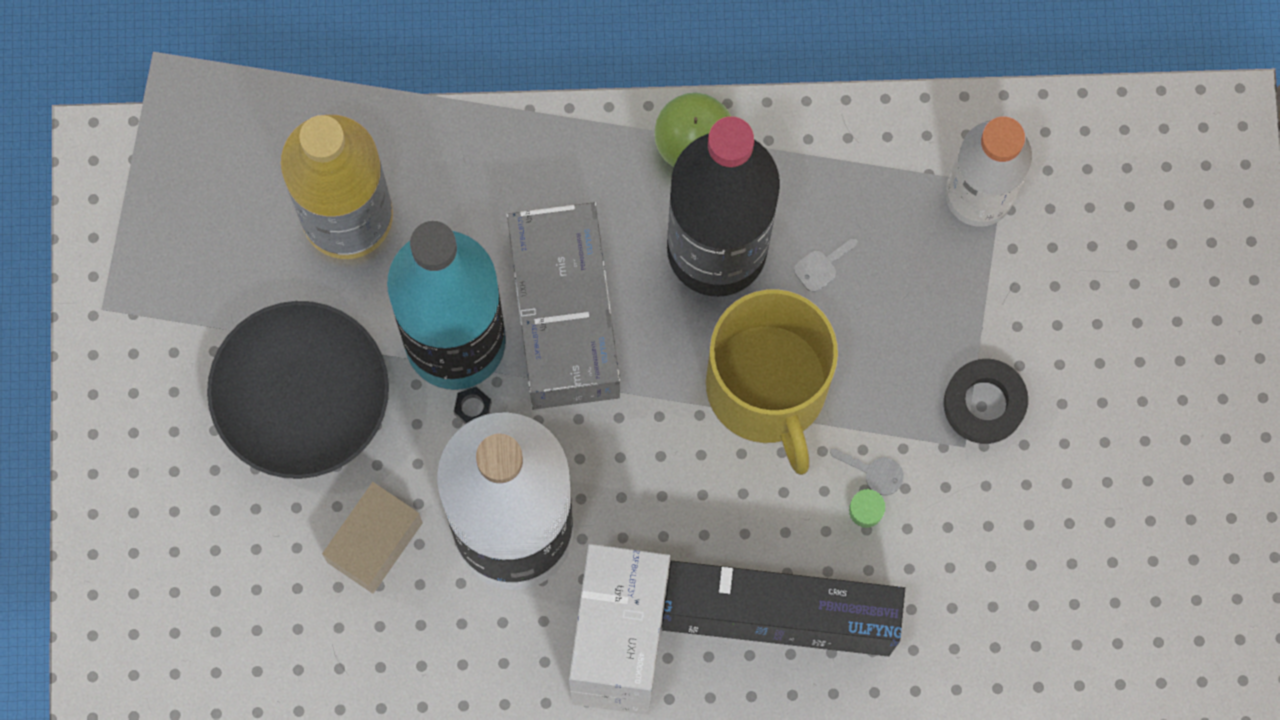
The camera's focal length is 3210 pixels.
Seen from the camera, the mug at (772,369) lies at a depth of 2.39 m.
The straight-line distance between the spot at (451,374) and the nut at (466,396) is 0.05 m.
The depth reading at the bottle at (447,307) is 2.18 m.
